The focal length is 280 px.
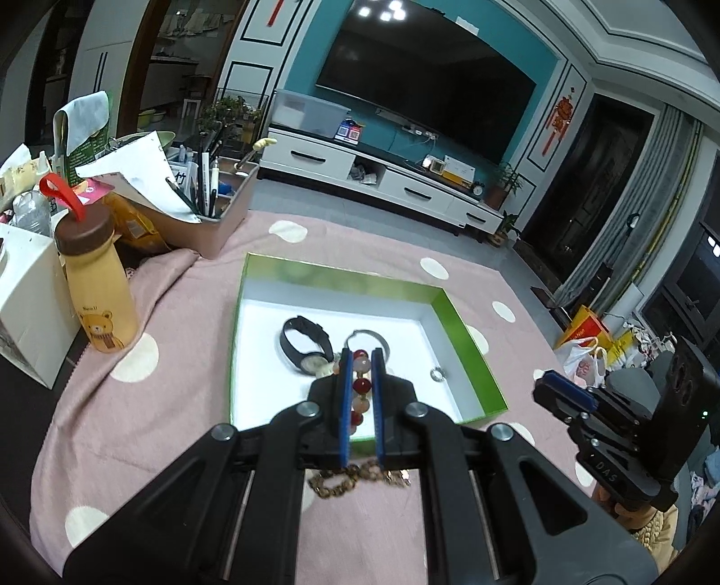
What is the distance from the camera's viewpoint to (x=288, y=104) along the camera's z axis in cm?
141.5

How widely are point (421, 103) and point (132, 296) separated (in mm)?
2137

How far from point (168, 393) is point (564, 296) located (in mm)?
2699

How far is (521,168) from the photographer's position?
2.17m

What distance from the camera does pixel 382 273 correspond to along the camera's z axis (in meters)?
0.51

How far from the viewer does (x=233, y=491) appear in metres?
0.05

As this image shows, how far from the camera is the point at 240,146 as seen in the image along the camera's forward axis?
143.3 cm

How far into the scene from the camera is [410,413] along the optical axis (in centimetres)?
7.3

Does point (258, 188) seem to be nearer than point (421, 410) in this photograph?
No

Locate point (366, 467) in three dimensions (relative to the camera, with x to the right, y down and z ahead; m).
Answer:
(0.006, 0.174, 0.222)

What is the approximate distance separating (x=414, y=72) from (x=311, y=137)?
0.94 meters

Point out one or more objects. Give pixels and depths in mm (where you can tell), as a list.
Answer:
- green box (464, 335): 339 mm
- brown bead bracelet (355, 479)
- yellow bear bottle (96, 288)
- white carton (27, 306)
- small ring (436, 373)
- black watch (303, 344)

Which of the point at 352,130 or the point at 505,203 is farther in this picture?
the point at 505,203

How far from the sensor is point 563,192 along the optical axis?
2.37 metres

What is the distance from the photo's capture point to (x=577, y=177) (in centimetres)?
223.7

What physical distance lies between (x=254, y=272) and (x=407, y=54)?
6.725ft

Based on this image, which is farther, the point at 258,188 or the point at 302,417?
the point at 258,188

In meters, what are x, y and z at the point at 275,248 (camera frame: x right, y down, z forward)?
(-0.140, -0.062, 0.440)
